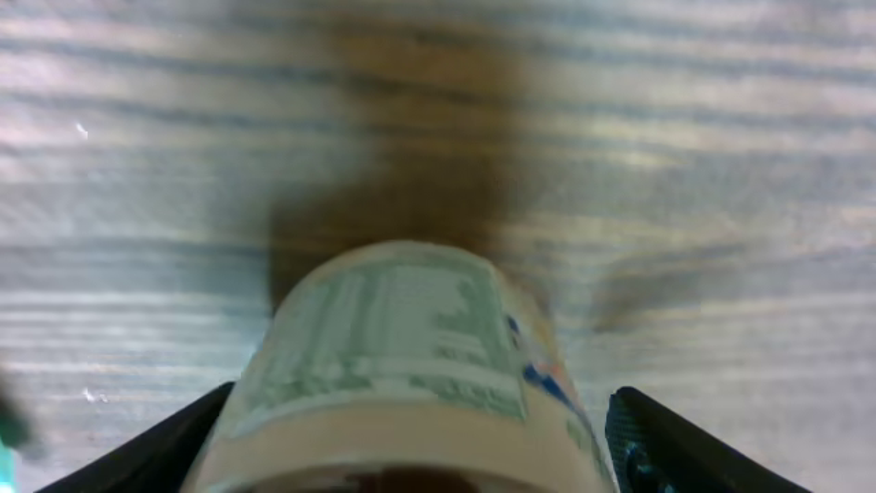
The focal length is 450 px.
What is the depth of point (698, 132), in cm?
8.9
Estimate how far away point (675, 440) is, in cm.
6.9
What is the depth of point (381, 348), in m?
0.064
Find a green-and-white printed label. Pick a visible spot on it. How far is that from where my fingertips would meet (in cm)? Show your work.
Where the fingertips would meet: pixel (433, 407), depth ≈ 9.5 cm
Green-and-white printed label: pixel (390, 334), depth ≈ 6.7 cm
Ahead = object depth − fingertip depth = 6.7 − 9.5 = -2.8 cm
Right of the fingertips ≈ -0.6 cm
Down from the fingertips ≈ -2.1 cm
Distance = √(ahead² + right² + down²) = √((-2.8)² + (-0.6)² + (-2.1)²) = 3.6 cm
